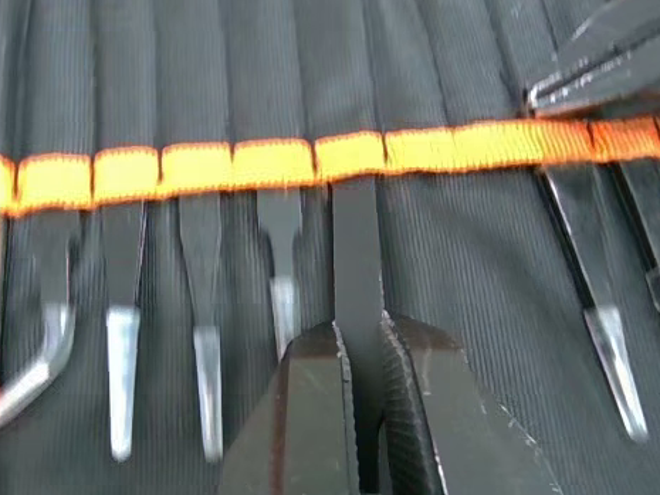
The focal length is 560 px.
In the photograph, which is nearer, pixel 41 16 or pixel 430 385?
pixel 430 385

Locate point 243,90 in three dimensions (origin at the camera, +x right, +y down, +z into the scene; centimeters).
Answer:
(-1.9, -3.4, 12.4)

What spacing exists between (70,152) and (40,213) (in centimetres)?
1.4

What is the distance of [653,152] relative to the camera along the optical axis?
0.128m

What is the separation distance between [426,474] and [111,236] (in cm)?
7.8

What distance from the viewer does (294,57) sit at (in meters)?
0.128

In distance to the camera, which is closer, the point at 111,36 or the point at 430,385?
the point at 430,385

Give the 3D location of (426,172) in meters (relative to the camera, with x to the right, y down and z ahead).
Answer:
(0.021, -0.016, 0.123)

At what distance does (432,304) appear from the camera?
0.113m

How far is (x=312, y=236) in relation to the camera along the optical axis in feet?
0.381

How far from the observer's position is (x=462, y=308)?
11.3 centimetres

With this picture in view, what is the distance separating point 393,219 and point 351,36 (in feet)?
0.153

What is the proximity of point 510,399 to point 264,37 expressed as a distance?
0.309ft

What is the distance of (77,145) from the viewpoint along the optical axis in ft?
0.379

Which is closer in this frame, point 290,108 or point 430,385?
point 430,385

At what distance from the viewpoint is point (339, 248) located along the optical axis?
11.3 centimetres

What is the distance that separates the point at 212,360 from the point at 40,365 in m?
0.032

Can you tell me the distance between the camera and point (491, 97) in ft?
0.423

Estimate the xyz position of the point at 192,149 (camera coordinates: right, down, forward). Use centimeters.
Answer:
(-2.9, -2.1, 11.8)

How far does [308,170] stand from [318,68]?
0.085 ft

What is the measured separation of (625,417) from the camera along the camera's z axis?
0.109 meters
